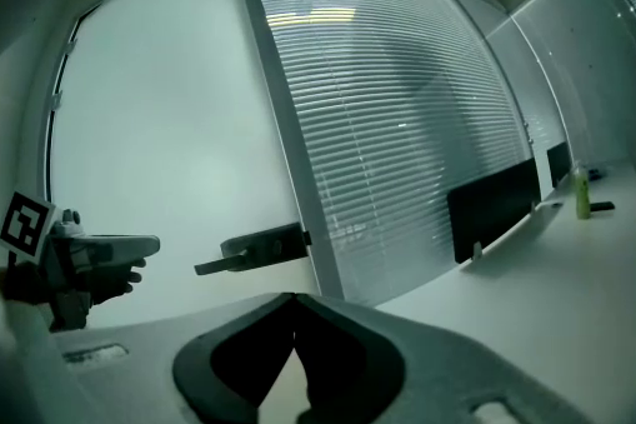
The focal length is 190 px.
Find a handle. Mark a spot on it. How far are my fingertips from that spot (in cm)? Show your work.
Where the fingertips would meet: at (282, 283), depth ≈ 10.7 cm
Handle: at (258, 245), depth ≈ 35.5 cm
Ahead = object depth − fingertip depth = 35.5 − 10.7 = 24.8 cm
Right of the fingertips ≈ -6.4 cm
Down from the fingertips ≈ 4.6 cm
Total distance = √(ahead² + right² + down²) = √(24.8² + (-6.4)² + 4.6²) = 26.0 cm
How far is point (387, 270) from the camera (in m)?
0.471
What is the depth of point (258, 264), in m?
0.355
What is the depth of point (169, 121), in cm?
43.9
